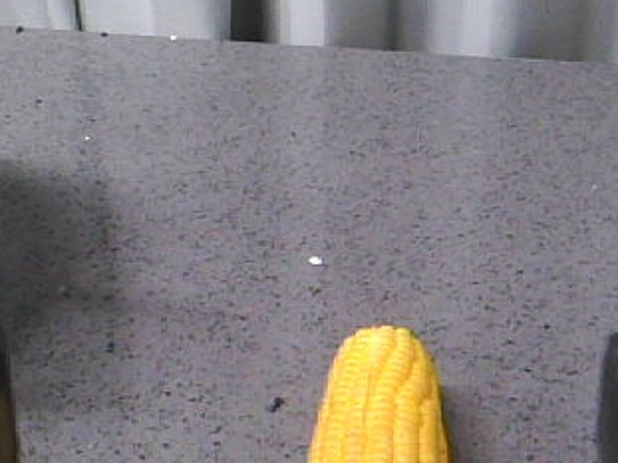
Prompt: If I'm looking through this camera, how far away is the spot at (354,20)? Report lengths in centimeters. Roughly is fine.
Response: Roughly 70 cm.

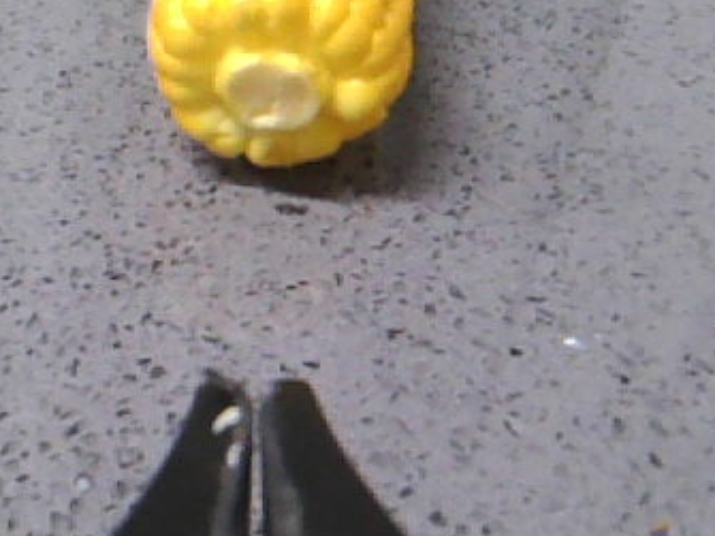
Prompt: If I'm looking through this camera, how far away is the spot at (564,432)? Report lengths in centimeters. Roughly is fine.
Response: Roughly 17 cm.

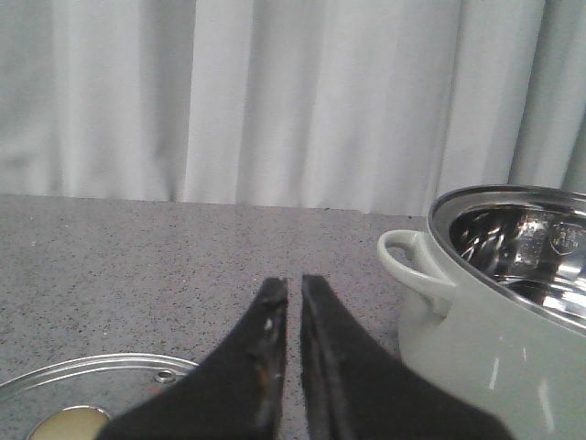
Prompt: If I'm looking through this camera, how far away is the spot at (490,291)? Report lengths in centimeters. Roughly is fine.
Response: Roughly 26 cm.

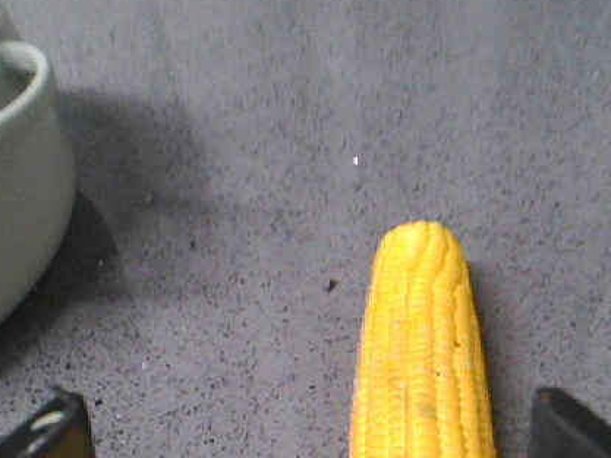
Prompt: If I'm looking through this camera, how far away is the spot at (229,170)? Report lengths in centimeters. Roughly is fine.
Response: Roughly 42 cm.

